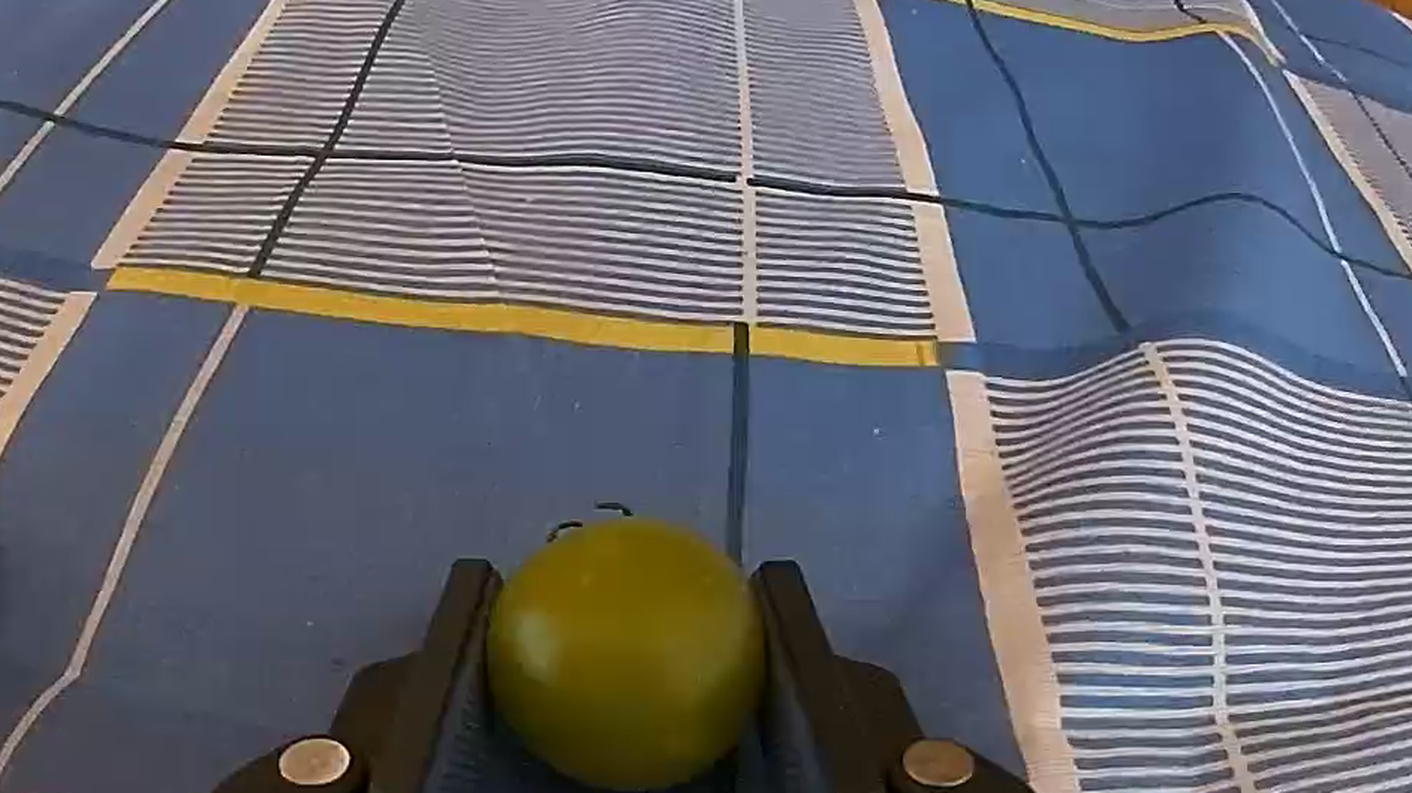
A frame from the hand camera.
the green tomato z-depth - 9.7 cm
the green tomato width across - 3.2 cm
